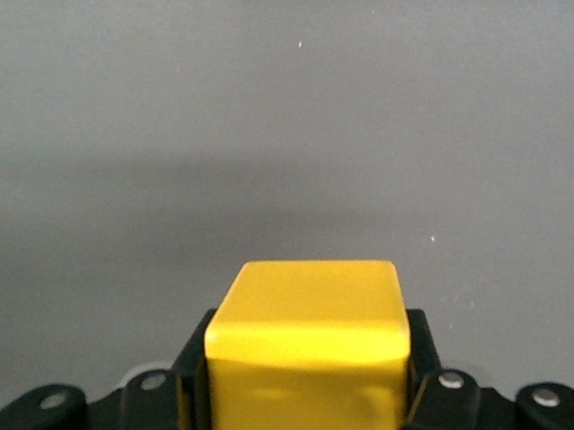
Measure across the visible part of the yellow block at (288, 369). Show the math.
True size ≈ 4.7 cm
Edge pixels: (209, 369), (405, 369)
Size in pixels = 405 − 209 = 196 px
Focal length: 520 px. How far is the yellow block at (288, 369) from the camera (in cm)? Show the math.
Depth = focal length × true size ÷ size in pixels = 520 × 4.7 ÷ 196 = 12.5 cm
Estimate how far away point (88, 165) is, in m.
0.53
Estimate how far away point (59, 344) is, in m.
0.58
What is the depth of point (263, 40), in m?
0.49
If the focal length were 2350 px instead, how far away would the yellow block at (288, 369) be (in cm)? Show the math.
Depth = focal length × true size ÷ size in pixels = 2350 × 4.7 ÷ 196 = 56.4 cm
